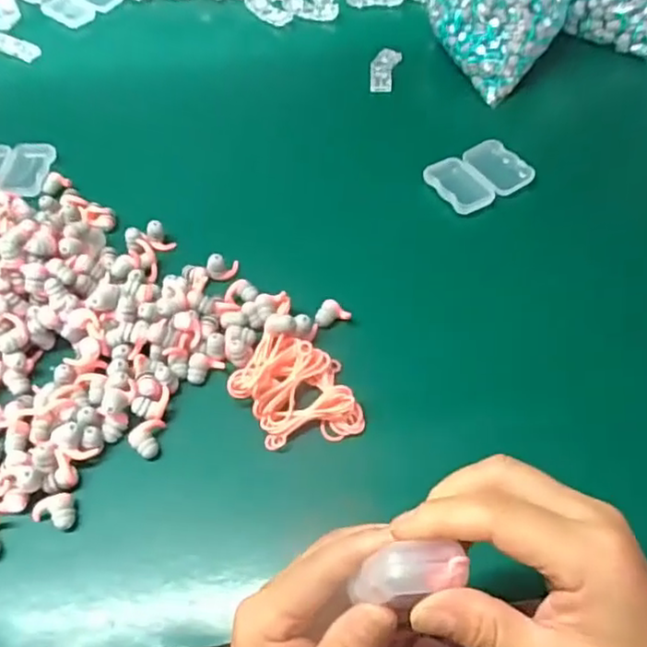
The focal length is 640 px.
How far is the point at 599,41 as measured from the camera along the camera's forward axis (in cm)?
61.5

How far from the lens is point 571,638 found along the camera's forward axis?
0.735 feet

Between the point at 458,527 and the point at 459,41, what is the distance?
479mm

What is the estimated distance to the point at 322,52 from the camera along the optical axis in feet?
2.195

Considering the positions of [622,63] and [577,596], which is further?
[622,63]

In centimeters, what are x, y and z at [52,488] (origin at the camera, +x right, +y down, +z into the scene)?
(-15.7, 9.5, 36.9)

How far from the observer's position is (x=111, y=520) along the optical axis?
36.9 centimetres

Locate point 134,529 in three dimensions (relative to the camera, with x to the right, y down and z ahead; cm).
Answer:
(-10.9, 11.8, 36.6)

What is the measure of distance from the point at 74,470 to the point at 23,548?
49 mm

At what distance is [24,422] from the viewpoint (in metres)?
0.392

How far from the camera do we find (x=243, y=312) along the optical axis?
17.07 inches

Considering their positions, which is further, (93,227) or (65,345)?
(93,227)

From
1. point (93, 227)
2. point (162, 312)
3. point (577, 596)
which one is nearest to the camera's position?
point (577, 596)

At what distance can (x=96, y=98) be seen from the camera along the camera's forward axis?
2.114 feet

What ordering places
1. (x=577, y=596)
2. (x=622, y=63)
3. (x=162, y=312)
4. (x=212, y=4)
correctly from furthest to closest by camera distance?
(x=212, y=4) > (x=622, y=63) > (x=162, y=312) > (x=577, y=596)

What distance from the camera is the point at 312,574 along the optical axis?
0.270m

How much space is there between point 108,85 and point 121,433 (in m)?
0.416

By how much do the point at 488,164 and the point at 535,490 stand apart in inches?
13.39

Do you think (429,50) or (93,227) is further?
(429,50)

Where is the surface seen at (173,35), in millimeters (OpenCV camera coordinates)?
(-160, -308, 682)

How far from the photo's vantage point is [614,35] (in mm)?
602

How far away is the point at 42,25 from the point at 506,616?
2.305 feet

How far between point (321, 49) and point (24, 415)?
0.478 meters
